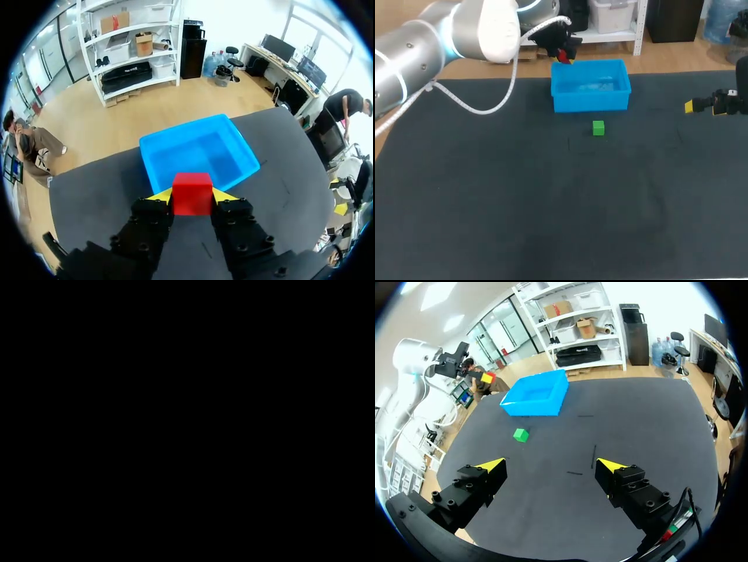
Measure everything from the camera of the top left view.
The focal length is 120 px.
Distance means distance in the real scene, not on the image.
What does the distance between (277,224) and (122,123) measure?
4.889ft

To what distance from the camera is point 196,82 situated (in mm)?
1737

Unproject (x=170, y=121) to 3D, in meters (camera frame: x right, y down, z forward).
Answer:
(-0.223, -0.232, 1.284)

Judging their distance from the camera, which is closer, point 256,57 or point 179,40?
point 179,40

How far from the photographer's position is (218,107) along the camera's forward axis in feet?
4.84

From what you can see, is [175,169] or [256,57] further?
[256,57]

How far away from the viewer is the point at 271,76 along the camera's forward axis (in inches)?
79.49

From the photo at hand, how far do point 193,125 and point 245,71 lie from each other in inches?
108.69

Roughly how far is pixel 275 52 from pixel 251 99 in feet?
3.84

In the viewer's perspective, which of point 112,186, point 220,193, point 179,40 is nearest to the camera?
point 220,193

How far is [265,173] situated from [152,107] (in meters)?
1.37

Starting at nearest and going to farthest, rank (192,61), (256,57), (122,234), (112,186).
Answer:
(122,234) → (112,186) → (192,61) → (256,57)

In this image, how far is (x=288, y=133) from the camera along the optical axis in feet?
1.36

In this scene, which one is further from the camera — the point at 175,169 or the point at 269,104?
the point at 269,104

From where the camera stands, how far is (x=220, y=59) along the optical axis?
166.7 centimetres

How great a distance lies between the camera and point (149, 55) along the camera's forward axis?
3.434ft

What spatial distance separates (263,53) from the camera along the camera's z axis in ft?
4.79

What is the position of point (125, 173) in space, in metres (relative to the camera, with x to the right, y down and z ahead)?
(-0.170, 0.079, 0.274)

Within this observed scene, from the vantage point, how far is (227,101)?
5.150 feet

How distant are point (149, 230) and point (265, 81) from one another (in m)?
3.12

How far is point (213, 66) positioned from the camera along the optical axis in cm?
168.4

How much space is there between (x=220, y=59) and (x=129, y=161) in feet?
6.86

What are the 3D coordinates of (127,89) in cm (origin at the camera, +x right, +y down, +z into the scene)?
(-83.7, -68.3, 130.9)
